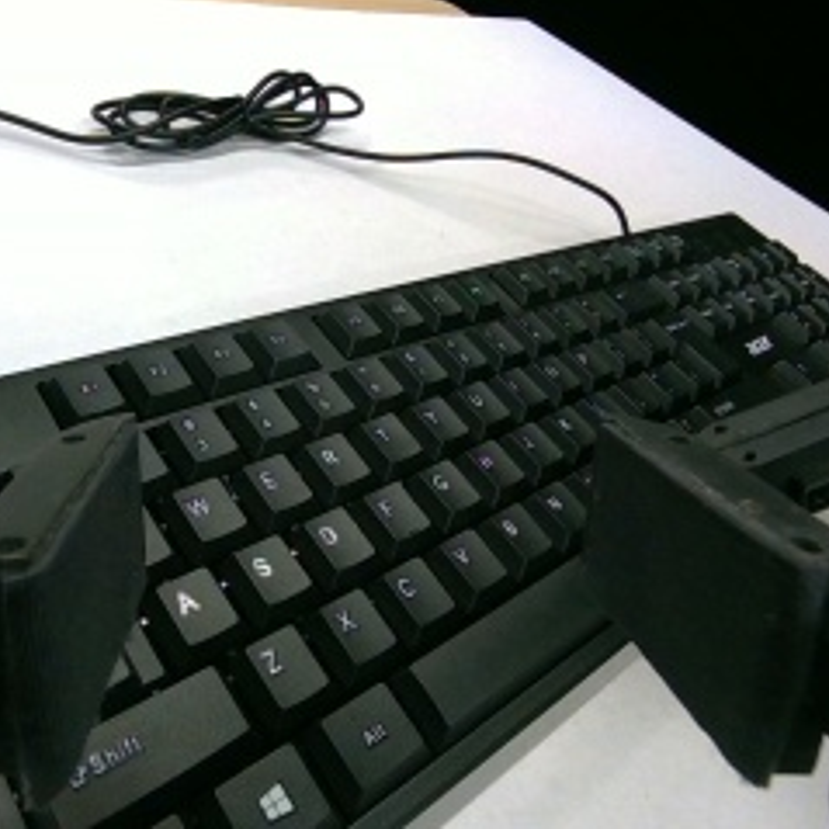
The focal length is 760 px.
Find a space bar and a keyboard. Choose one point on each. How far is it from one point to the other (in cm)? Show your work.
Space bar: pixel (518, 643), depth ≈ 17.0 cm
Keyboard: pixel (369, 619), depth ≈ 16.2 cm
Offset across the image ≈ 3.6 cm
Depth offset = 17.0 - 16.2 = 0.8 cm
Total distance = √(offset across the image² + depth offset²) = √(3.6² + 0.8²) = 3.7 cm
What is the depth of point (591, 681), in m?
0.190
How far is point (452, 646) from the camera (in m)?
0.164
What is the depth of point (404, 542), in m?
0.179
